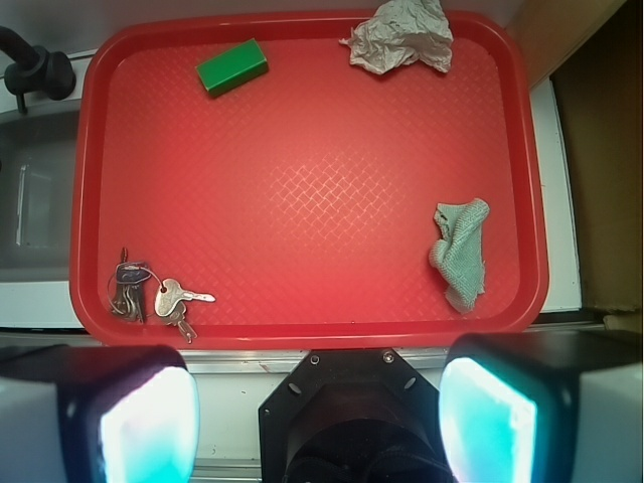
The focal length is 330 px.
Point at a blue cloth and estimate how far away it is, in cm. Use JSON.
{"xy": [461, 252], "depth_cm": 28.8}
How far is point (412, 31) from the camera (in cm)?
30.3
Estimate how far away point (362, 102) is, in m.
0.326
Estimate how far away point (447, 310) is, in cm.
30.3
